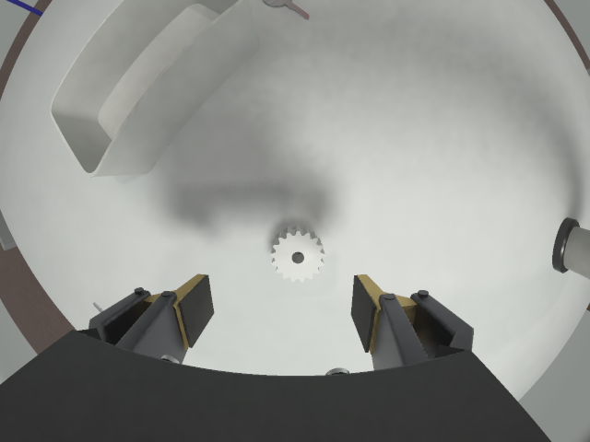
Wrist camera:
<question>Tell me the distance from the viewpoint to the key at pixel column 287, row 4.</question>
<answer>14.5 centimeters from the camera.</answer>
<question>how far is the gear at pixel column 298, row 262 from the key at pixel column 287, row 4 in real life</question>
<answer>Around 23.0 centimeters.</answer>
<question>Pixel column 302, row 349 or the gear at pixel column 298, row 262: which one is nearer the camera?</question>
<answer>The gear at pixel column 298, row 262 is the nearer one.</answer>
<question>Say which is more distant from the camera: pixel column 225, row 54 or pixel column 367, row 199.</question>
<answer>Pixel column 367, row 199 is farther.</answer>
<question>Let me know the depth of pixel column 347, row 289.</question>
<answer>About 19.8 centimeters.</answer>
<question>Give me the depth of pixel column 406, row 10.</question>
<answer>I'd say 14.6 centimeters.</answer>
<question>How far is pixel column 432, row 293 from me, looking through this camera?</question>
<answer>About 20.0 centimeters from the camera.</answer>
